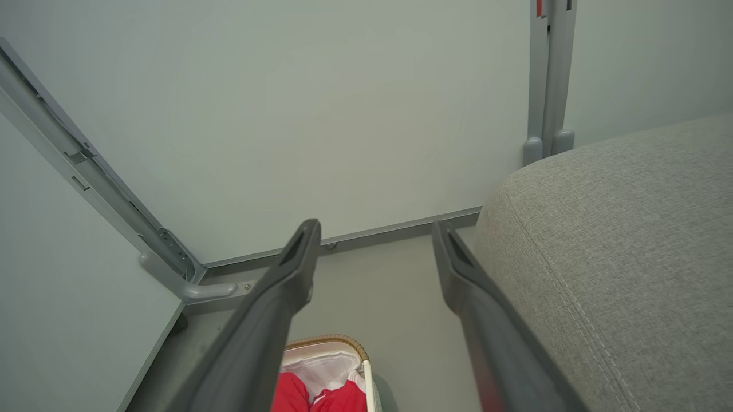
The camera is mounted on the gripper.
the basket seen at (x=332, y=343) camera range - 0.456 m.
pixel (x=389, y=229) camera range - 0.751 m.
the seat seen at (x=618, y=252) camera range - 0.222 m.
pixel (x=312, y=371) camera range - 0.478 m.
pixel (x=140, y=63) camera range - 0.512 m.
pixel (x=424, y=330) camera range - 0.571 m.
